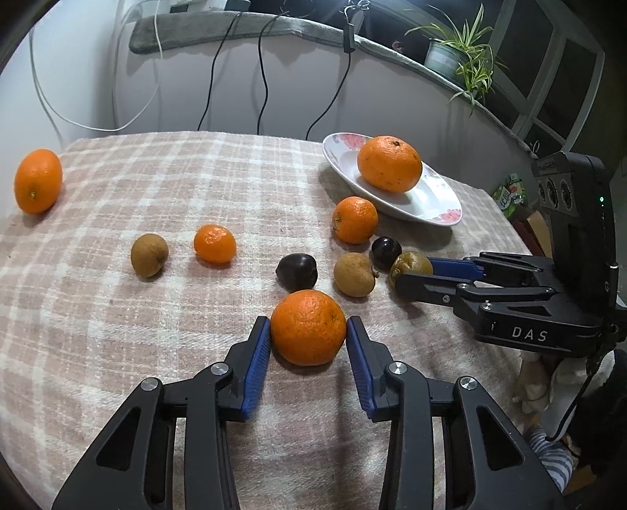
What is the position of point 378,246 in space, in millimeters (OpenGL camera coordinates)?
(53, 11, -179)

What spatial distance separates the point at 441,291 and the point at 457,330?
62 millimetres

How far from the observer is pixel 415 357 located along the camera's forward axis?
139mm

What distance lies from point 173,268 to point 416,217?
0.618 feet

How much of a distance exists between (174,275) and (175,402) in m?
0.09

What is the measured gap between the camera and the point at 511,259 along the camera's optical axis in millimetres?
145

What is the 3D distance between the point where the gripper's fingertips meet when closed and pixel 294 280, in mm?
27

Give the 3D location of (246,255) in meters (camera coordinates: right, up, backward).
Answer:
(-0.042, 0.004, -0.161)

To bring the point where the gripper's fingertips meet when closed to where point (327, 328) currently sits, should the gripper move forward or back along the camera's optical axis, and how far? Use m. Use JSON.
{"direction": "back", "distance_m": 0.026}

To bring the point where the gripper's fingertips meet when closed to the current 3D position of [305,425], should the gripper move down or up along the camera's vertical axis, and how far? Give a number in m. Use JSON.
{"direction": "down", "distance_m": 0.046}

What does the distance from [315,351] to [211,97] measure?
483mm

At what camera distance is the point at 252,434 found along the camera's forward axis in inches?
3.52

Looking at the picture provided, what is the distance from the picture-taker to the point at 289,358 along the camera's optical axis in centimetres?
10.9

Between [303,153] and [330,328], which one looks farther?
[303,153]

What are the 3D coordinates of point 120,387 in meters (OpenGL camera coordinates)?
(-0.095, -0.064, -0.081)

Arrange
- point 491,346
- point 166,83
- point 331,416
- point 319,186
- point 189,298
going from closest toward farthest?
point 331,416
point 189,298
point 491,346
point 319,186
point 166,83

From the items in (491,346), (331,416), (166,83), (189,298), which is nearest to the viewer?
(331,416)

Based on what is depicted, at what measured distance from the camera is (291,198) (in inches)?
8.41

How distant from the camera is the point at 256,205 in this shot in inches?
7.66

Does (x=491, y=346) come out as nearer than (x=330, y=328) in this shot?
No

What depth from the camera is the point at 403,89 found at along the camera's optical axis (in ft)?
1.32

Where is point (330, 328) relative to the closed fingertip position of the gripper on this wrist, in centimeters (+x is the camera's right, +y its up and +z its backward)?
(1.0, 0.4, 2.5)

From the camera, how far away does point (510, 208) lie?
0.63 metres

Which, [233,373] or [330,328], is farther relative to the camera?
[330,328]

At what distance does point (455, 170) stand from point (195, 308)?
0.77 meters

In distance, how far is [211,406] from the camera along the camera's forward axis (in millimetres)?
59

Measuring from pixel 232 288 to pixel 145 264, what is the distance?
5.6 centimetres
